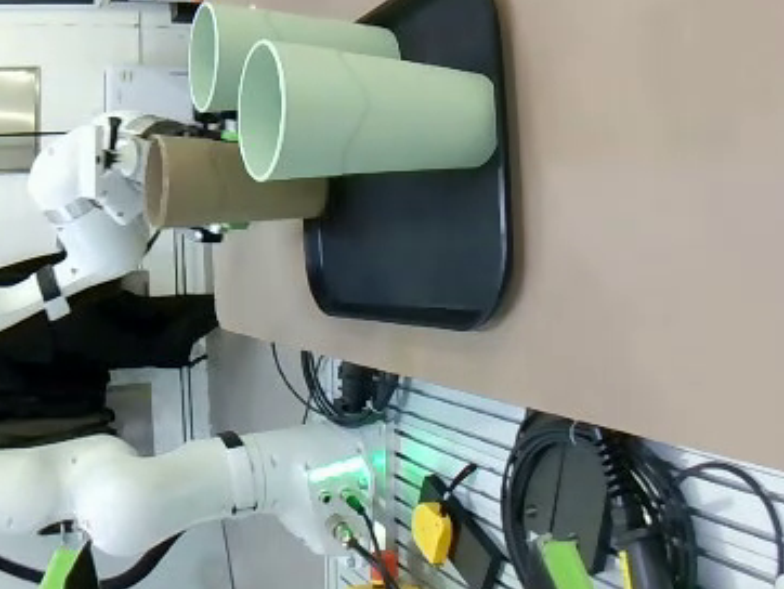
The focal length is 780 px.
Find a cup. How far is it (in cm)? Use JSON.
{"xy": [321, 113], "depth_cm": 43.9}
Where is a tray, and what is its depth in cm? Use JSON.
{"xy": [408, 245], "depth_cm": 62.6}
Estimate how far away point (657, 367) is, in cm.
38.6
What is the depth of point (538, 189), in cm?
46.7
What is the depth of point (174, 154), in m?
0.661
